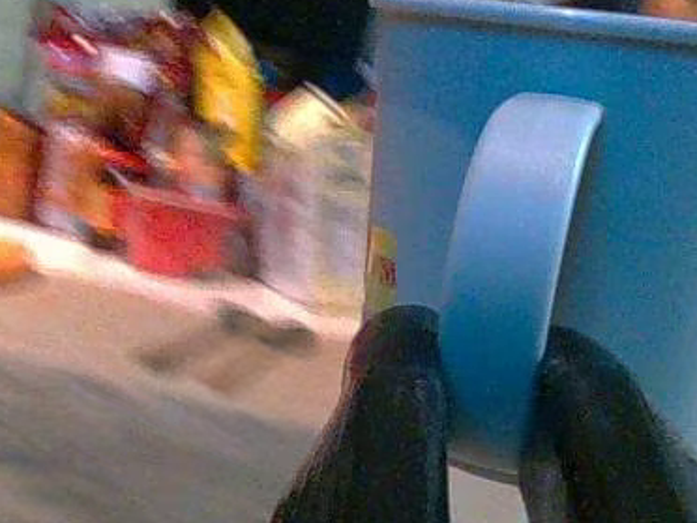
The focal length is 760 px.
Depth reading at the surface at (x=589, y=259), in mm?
110
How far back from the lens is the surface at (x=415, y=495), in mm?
63
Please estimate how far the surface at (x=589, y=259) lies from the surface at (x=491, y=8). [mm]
38
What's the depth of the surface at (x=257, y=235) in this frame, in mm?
827
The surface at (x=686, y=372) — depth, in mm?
122
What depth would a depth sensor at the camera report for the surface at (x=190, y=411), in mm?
457
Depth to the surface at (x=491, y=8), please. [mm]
106
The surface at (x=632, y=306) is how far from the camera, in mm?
114
